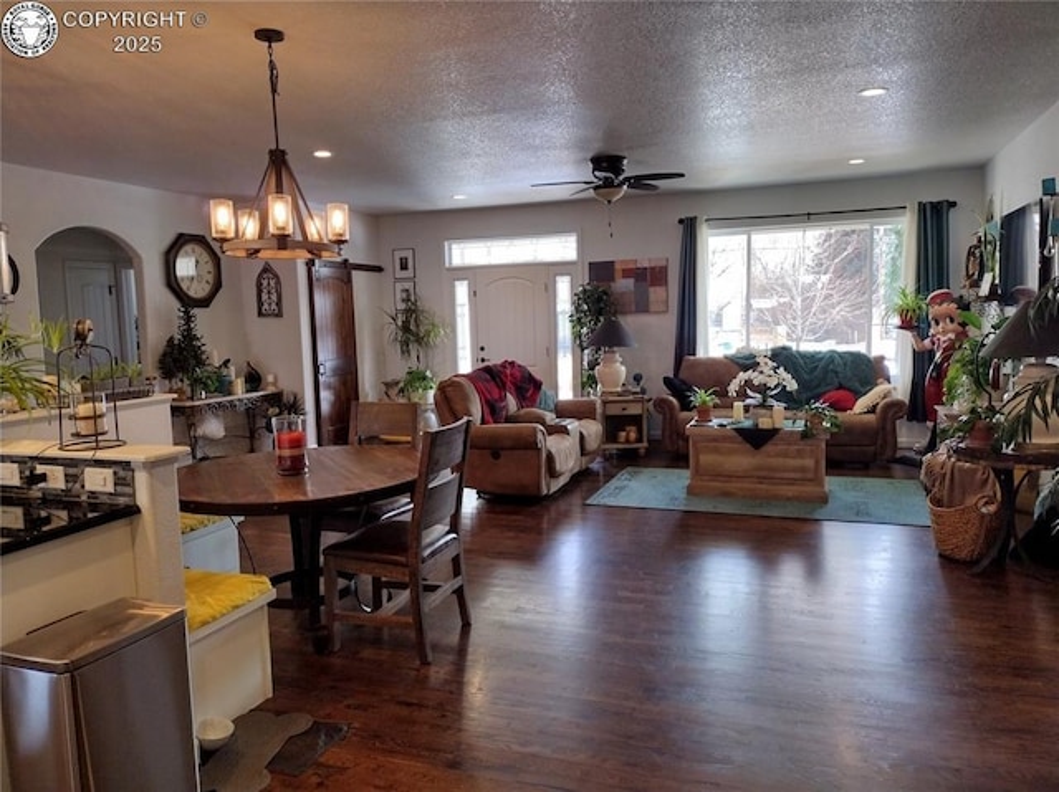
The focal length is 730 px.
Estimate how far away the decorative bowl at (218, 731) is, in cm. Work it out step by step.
Edges: (196, 733), (234, 733)
Actual span ≈ 12.0 cm
Span in the image = 234 - 196 = 38 px
Distance from the camera = focal length · actual span / span in the image = 730 · 12.0 / 38 = 230.5 cm
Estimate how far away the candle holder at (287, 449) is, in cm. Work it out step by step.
Edges: (288, 415), (292, 475)
Actual span ≈ 25.0 cm
Span in the image = √((292 - 288)² + (475 - 415)²) = 60 px
Distance from the camera = focal length · actual span / span in the image = 730 · 25.0 / 60 = 304.2 cm
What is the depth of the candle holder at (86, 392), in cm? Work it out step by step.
Edges: (85, 318), (90, 451)
Actual span ≈ 37.6 cm
Span in the image = √((90 - 85)² + (451 - 318)²) = 133 px
Distance from the camera = focal length · actual span / span in the image = 730 · 37.6 / 133 = 206.4 cm
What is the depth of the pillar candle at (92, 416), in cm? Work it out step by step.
Edges: (90, 400), (90, 437)
Actual span ≈ 10.4 cm
Span in the image = 437 - 400 = 37 px
Distance from the camera = focal length · actual span / span in the image = 730 · 10.4 / 37 = 205.2 cm
